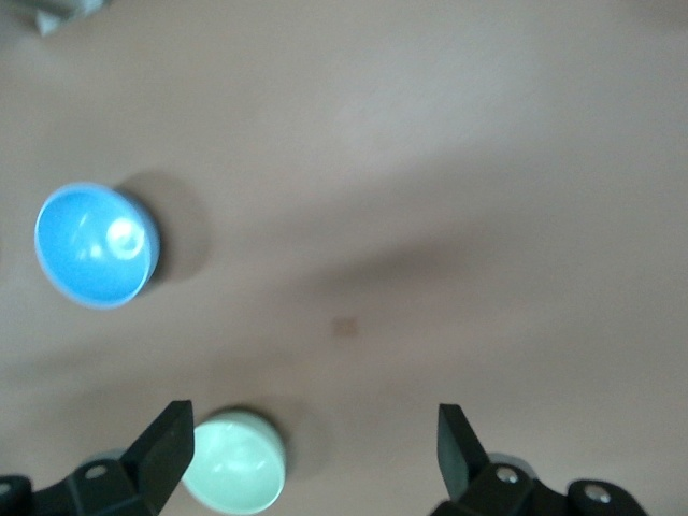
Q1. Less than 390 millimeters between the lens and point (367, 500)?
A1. No

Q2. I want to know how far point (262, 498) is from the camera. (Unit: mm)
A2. Around 510 millimeters

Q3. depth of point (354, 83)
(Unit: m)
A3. Around 0.420 meters

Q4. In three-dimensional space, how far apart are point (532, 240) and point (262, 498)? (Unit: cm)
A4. Around 44.1 centimeters

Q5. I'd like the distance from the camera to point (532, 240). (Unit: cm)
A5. Around 43.6 centimeters

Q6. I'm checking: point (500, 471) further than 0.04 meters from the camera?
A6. Yes

